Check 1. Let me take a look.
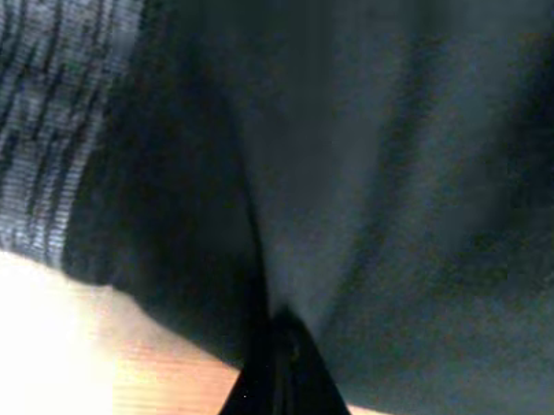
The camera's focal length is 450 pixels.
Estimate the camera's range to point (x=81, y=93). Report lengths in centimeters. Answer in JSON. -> {"result_cm": 8.7}
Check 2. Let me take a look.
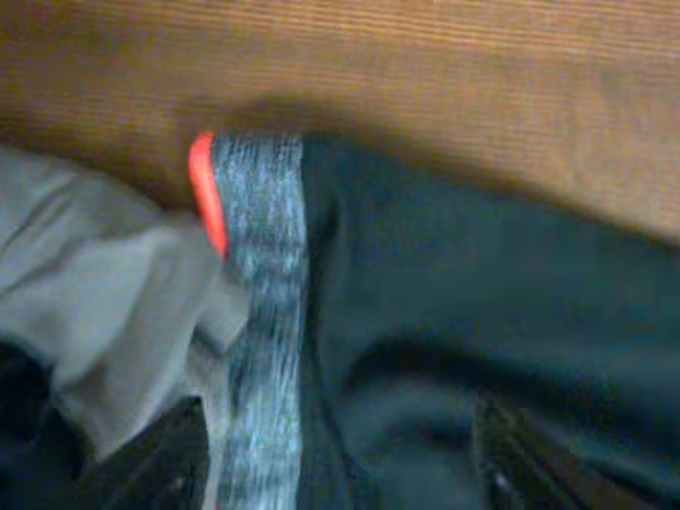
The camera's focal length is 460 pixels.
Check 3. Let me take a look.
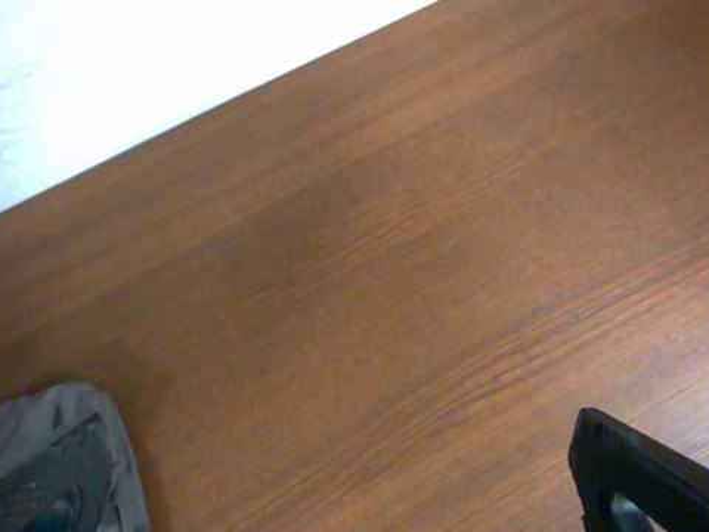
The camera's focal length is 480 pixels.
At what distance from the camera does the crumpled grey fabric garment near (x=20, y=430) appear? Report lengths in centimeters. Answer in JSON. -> {"result_cm": 38.2}
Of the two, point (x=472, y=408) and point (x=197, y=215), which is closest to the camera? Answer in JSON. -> {"result": "point (x=472, y=408)"}
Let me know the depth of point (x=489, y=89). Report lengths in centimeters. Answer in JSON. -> {"result_cm": 53.1}
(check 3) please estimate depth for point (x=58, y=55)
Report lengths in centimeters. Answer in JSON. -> {"result_cm": 40.8}
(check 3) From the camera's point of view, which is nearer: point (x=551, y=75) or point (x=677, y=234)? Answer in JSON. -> {"result": "point (x=677, y=234)"}
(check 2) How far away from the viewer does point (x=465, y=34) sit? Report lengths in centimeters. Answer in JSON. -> {"result_cm": 18.8}
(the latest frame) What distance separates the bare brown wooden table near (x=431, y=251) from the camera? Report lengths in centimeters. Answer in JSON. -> {"result_cm": 46.4}
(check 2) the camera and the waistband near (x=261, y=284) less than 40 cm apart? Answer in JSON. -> {"result": true}
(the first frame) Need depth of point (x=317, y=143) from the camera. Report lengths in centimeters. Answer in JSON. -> {"result_cm": 9.6}
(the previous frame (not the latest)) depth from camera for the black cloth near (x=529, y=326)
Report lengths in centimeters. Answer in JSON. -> {"result_cm": 19.7}
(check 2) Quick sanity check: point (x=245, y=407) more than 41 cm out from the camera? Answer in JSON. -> {"result": false}
